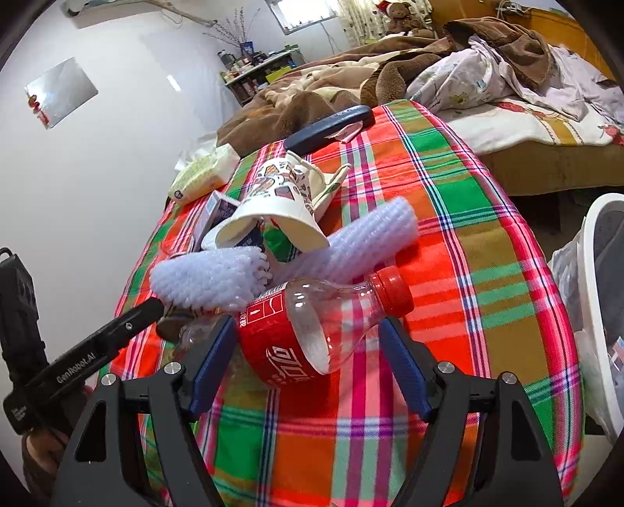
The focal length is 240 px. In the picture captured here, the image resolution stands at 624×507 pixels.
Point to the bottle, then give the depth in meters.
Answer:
(324, 324), 0.117 meters

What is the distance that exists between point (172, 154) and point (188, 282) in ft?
4.977

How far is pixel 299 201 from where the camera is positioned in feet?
0.503

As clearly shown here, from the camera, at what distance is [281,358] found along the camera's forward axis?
0.358ft

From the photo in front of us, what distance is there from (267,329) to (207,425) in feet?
0.405

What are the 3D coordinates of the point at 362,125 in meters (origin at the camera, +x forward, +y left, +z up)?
(0.304, -0.082, 0.194)

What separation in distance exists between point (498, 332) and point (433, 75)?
0.576 meters

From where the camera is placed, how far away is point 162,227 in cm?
43.2

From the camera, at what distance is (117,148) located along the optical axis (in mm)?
895

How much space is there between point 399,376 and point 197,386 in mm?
77

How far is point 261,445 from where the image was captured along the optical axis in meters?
0.125

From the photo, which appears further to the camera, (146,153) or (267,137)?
(146,153)

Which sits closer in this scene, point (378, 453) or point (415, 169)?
point (378, 453)

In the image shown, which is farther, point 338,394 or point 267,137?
point 267,137

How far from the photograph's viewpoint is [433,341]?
0.405 ft

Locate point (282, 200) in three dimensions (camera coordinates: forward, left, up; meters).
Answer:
(0.145, 0.014, 0.036)

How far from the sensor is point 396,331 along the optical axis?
3.78 inches

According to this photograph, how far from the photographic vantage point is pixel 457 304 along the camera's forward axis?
0.128m
